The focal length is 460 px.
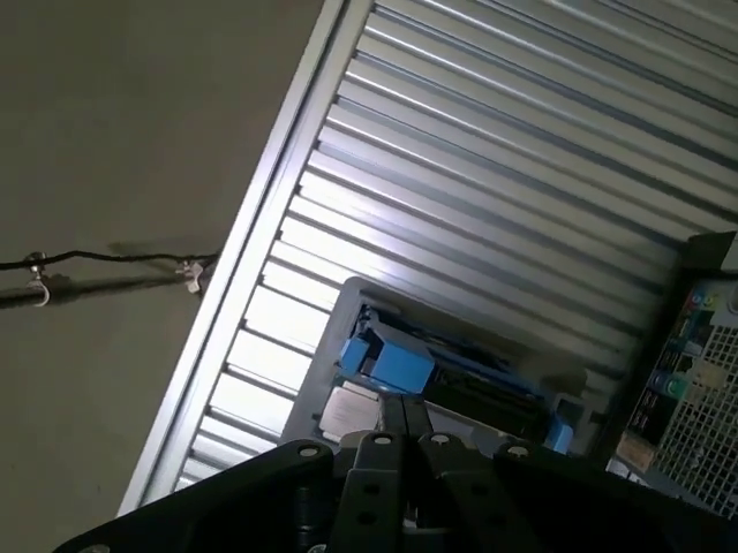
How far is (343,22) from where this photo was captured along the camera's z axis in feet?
1.202

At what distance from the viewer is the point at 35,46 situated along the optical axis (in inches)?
43.43

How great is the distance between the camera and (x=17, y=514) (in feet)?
3.932

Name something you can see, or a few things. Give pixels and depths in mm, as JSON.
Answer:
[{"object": "disk", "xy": [430, 365], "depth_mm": 218}]

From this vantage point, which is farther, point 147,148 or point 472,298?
point 147,148

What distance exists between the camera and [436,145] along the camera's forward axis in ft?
1.214

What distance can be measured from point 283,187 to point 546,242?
0.220 m

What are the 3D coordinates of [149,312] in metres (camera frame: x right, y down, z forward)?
(-0.564, 0.079, 1.157)

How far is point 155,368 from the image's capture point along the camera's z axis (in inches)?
46.01

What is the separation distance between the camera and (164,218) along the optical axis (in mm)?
1122

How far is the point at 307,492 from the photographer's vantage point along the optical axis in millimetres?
104

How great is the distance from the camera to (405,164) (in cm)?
37.0

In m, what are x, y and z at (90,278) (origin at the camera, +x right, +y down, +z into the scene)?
(-0.712, -0.009, 1.150)

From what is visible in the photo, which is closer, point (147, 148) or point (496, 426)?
point (496, 426)

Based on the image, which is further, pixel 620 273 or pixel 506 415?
pixel 620 273

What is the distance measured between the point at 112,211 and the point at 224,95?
0.399 metres

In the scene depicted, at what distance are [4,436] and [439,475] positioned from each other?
4.907ft

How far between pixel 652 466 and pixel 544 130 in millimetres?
267
